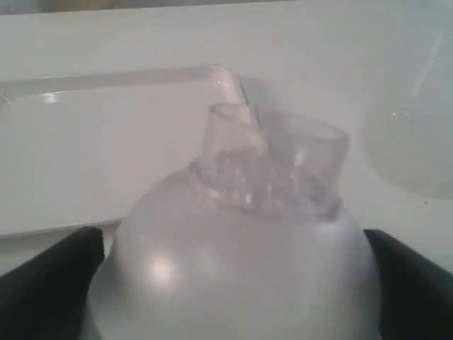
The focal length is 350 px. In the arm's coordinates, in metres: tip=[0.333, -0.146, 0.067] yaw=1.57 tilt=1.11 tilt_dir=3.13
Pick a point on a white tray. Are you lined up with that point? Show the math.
White tray: pixel (71, 156)
Where the gripper would land if it went straight down: (223, 320)
Offset right in the picture ≈ -0.115 m
Offset up in the picture ≈ 0.120 m
Picture right, in the arm's axes = (cos(yaw), sin(yaw)) = (cos(1.57), sin(1.57)) = (0.001, 1.000)
Picture up, in the arm's axes = (-sin(yaw), cos(yaw)) = (-1.000, 0.001)
Move = offset right · picture right + offset up · picture up = -0.115 · (0.001, 1.000) + 0.120 · (-1.000, 0.001) = (-0.120, -0.115) m
Target = tip + move = (0.333, -0.146) + (-0.120, -0.115) = (0.213, -0.261) m
Length of the move = √((-0.120)² + (-0.115)²) = 0.166 m
Lined up (within 0.02 m)? 0.166 ≥ 0.02, so no
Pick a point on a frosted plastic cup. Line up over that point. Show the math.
Frosted plastic cup: pixel (414, 127)
Where the gripper would land if it went straight down: (223, 320)
Offset right in the picture ≈ 0.155 m
Offset up in the picture ≈ 0.155 m
Picture right, in the arm's axes = (cos(yaw), sin(yaw)) = (cos(1.57), sin(1.57)) = (0.001, 1.000)
Picture up, in the arm's axes = (-sin(yaw), cos(yaw)) = (-1.000, 0.001)
Move = offset right · picture right + offset up · picture up = 0.155 · (0.001, 1.000) + 0.155 · (-1.000, 0.001) = (-0.155, 0.155) m
Target = tip + move = (0.333, -0.146) + (-0.155, 0.155) = (0.178, 0.009) m
Length of the move = √((-0.155)² + 0.155²) = 0.219 m
Lined up before moving (within 0.02 m)? 0.219 ≥ 0.02, so no
